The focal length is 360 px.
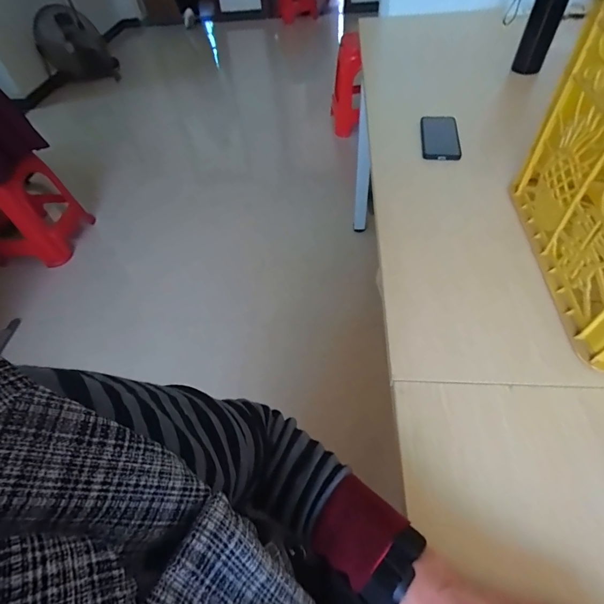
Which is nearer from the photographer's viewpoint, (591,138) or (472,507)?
(472,507)

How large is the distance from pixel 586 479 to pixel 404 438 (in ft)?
0.644

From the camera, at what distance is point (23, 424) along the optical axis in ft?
0.468

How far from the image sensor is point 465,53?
0.885 metres

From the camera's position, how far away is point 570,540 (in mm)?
351

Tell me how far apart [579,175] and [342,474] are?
0.480 m

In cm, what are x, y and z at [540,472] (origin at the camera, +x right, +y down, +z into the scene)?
(26.1, 18.6, 38.9)

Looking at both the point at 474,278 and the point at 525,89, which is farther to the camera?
the point at 525,89

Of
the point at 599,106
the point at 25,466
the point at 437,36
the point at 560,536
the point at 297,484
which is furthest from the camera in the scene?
the point at 437,36

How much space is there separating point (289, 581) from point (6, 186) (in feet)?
7.667

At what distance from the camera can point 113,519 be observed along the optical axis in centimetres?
16.0

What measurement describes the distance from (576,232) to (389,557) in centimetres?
45.2

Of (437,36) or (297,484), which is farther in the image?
(437,36)

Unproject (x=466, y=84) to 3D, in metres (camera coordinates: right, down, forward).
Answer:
(0.395, -0.520, 0.852)

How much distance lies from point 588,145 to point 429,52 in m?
0.495

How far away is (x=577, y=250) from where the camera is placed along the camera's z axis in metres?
0.464

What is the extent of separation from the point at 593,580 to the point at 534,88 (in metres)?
1.189

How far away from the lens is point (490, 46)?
0.979 m

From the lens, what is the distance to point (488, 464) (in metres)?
0.388

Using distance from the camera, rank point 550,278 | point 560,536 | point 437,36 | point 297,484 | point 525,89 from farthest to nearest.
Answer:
1. point 525,89
2. point 437,36
3. point 550,278
4. point 560,536
5. point 297,484

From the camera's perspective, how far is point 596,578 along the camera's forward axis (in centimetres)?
32.9

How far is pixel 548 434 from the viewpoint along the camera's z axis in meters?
0.404

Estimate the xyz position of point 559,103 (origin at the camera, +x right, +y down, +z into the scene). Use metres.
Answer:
(0.376, -0.290, 0.519)
